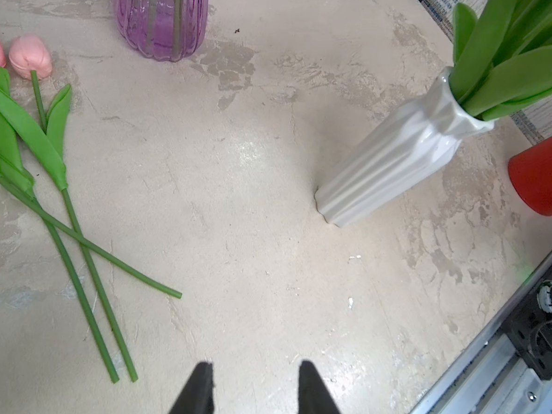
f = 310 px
how much further forward from fingertips to the white vase at (392, 161)
Reply in plain English.
Answer: Along the tool axis, the white vase at (392, 161) sits beyond the tool tip by 18.5 cm.
Measure the sideways offset of the white vase at (392, 161) from the jaws. Reply in plain English.
Answer: To be in line with the white vase at (392, 161), the fingertips should slide 11.2 cm to the right.
